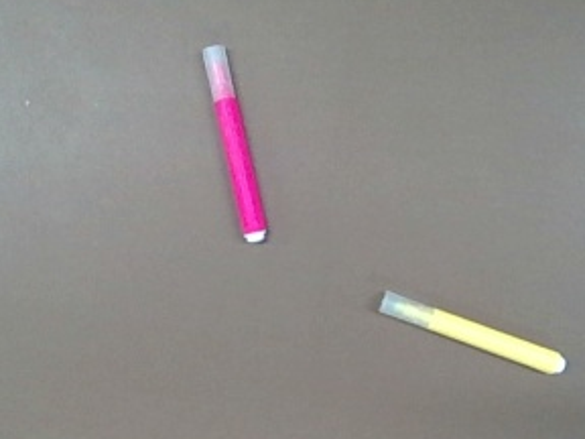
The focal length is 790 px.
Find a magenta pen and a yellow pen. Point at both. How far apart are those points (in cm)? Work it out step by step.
Magenta pen: pixel (250, 208), depth ≈ 53.5 cm
Yellow pen: pixel (403, 309), depth ≈ 54.3 cm
Offset in the image plane ≈ 12.6 cm
Depth offset = 54.3 - 53.5 = 0.8 cm
Total distance = sqrt(offset in the image plane^2 + depth offset^2) = sqrt(12.6^2 + 0.8^2) = 12.6 cm
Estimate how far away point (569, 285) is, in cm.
54.0
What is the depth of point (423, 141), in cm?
53.3
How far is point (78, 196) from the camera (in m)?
0.554
